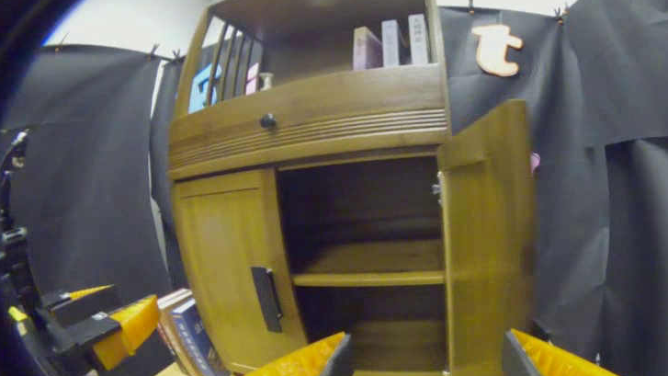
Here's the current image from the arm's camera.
The spot at x=558, y=99 lies at roughly 824 mm from the camera.
The range from the camera to the spot at x=454, y=233 is 342 mm.
Seen from the camera, the spot at x=466, y=295 lies further off than the spot at x=537, y=358 by about 195 mm.
